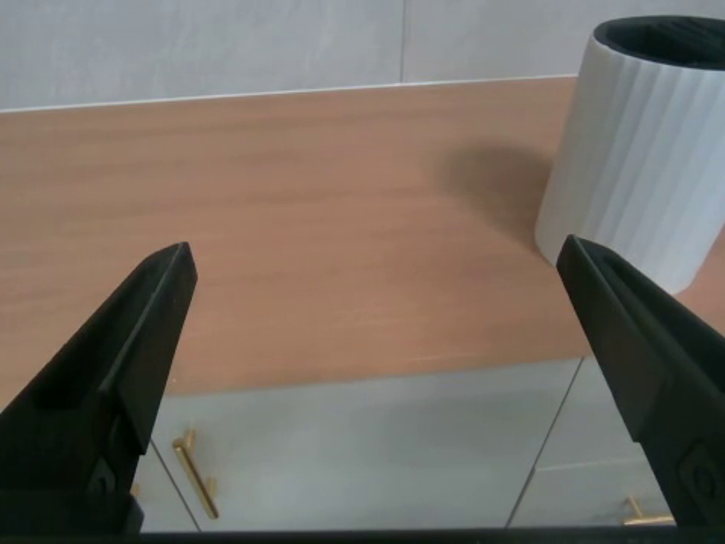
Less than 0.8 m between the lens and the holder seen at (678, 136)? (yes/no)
yes
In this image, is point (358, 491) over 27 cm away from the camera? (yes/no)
yes
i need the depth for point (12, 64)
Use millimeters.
721 mm
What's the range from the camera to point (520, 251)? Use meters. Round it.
0.48 m
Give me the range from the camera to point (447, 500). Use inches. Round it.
23 in
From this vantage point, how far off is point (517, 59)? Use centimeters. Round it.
81 cm
